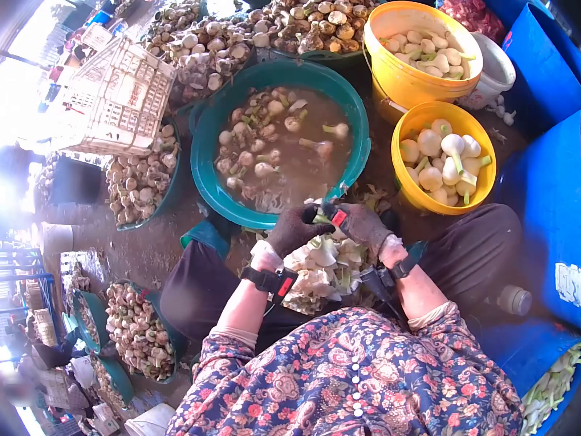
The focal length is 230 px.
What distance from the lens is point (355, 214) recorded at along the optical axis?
0.38m

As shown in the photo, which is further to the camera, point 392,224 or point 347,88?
point 392,224

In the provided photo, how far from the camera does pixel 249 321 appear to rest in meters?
0.35

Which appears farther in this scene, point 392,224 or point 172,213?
point 172,213

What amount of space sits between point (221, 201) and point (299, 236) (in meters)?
0.37

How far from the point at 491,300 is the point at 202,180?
1028 millimetres

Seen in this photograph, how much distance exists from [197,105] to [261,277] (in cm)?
61.0

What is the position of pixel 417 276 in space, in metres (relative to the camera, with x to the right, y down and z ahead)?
(0.211, 0.096, 0.322)

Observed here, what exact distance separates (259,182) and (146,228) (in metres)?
0.72

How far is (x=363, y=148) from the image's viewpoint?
54.6 cm

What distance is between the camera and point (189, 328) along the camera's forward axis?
1.364 feet

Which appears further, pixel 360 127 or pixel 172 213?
pixel 172 213

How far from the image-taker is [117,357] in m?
1.23

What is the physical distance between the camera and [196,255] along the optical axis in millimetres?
528

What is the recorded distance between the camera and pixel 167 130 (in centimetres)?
71.6

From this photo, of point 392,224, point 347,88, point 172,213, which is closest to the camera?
point 347,88

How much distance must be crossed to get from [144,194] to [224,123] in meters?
0.39

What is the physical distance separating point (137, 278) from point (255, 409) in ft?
3.84

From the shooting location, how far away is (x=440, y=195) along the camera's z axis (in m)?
0.43

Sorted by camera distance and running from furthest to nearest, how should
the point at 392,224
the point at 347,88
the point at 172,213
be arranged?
the point at 172,213
the point at 392,224
the point at 347,88

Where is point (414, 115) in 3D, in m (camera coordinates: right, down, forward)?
(0.293, -0.244, 0.434)

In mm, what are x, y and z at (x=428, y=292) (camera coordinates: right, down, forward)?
(226, 119, 302)

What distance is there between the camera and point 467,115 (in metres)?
0.38
